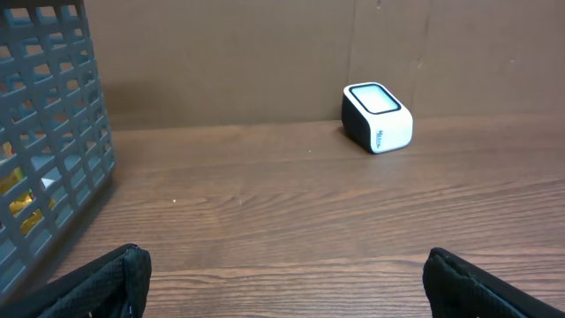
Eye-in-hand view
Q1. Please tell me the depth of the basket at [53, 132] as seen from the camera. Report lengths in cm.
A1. 27.5 cm

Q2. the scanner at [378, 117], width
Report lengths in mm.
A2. 124 mm

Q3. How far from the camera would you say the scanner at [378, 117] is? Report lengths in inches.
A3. 18.7 in

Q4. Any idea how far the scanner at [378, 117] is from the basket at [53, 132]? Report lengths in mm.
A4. 431 mm

